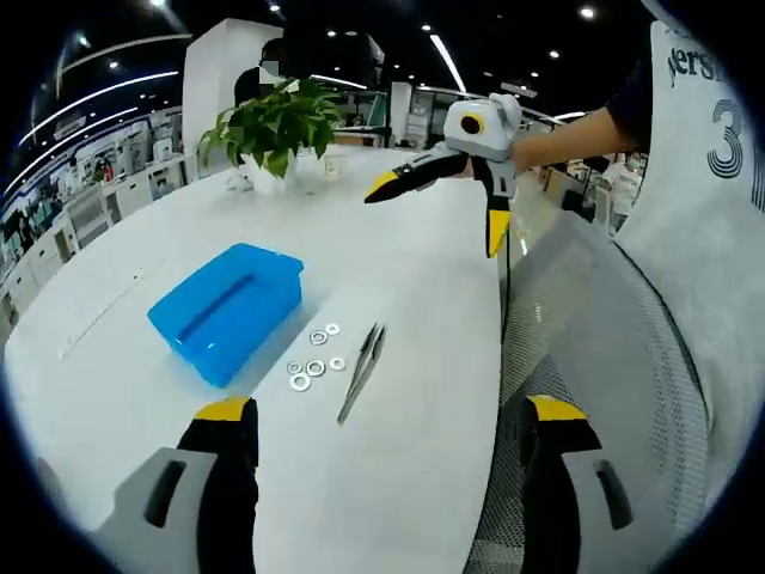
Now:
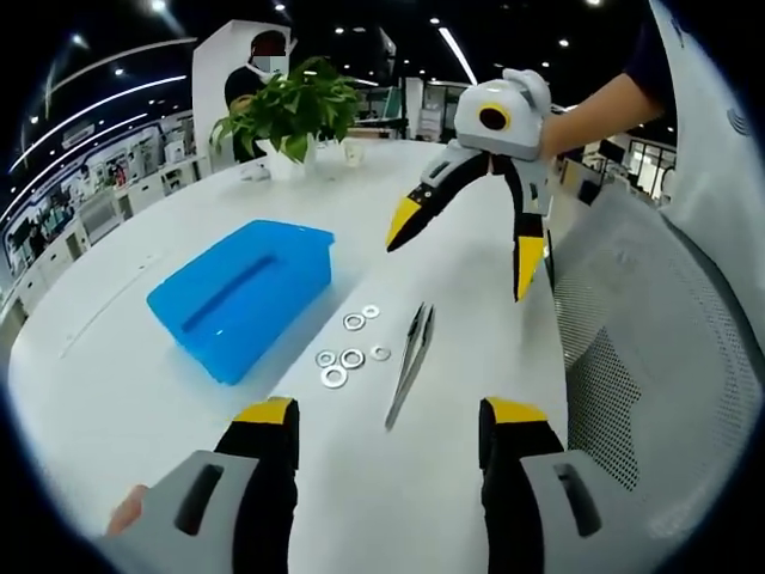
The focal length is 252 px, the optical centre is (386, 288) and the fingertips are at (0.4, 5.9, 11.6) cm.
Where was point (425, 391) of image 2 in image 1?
[374, 396]
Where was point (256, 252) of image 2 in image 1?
[239, 273]
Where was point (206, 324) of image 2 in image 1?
[197, 334]
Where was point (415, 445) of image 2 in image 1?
[365, 441]
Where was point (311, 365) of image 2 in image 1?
[283, 372]
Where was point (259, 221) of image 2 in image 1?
[242, 245]
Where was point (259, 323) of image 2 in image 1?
[244, 338]
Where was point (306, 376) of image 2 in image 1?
[278, 381]
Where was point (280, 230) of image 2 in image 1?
[259, 254]
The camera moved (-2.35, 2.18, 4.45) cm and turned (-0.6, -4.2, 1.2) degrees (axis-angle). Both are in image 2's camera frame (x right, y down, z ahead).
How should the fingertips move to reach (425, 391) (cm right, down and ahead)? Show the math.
In image 1: (374, 396)
Lens distortion: too large to triangulate
Depth ≈ 16.9 cm
Right of the camera ≈ 2.8 cm
Down from the camera ≈ 7.4 cm
From the fingertips = (right, down, depth) − fingertips = (2.8, 7.4, 16.9) − (0.4, 5.9, 11.6) = (2.4, 1.5, 5.3) cm
Between the fingers? no
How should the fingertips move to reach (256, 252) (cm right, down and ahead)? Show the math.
In image 1: (239, 273)
Lens distortion: too large to triangulate
Depth ≈ 28.2 cm
Right of the camera ≈ -16.2 cm
Down from the camera ≈ -4.4 cm
From the fingertips = (right, down, depth) − fingertips = (-16.2, -4.4, 28.2) − (0.4, 5.9, 11.6) = (-16.6, -10.3, 16.6) cm
Between the fingers? no
